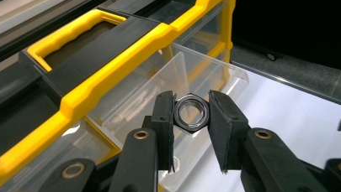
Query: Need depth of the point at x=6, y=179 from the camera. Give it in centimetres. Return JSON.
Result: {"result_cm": 13.1}
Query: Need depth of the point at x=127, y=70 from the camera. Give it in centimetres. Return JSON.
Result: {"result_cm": 17.6}
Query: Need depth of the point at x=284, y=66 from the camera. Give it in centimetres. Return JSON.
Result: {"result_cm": 123.3}
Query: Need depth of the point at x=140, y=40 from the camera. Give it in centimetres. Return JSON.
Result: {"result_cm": 18.3}
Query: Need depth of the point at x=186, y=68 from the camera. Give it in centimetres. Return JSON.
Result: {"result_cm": 21.5}
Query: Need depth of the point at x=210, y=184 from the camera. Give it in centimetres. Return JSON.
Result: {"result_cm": 37.3}
